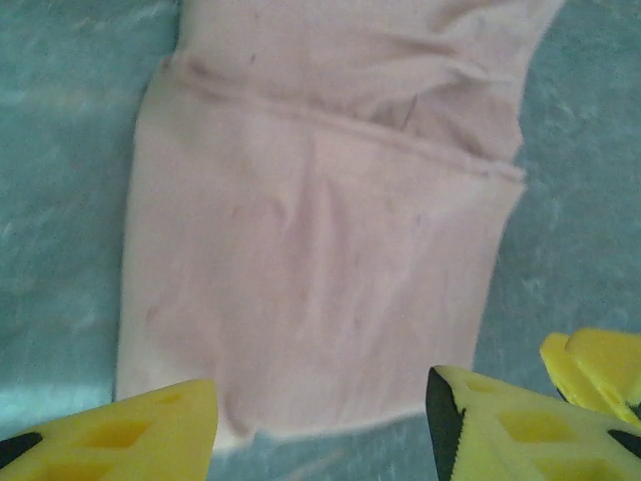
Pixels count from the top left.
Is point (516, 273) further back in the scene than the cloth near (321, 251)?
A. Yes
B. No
A
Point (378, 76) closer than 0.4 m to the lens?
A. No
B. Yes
B
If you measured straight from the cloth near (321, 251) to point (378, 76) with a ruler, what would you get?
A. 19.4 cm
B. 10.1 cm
B
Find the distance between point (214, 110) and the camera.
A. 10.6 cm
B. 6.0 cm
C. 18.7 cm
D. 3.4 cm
C
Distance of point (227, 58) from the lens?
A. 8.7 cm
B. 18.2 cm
B
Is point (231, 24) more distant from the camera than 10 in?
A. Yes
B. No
B
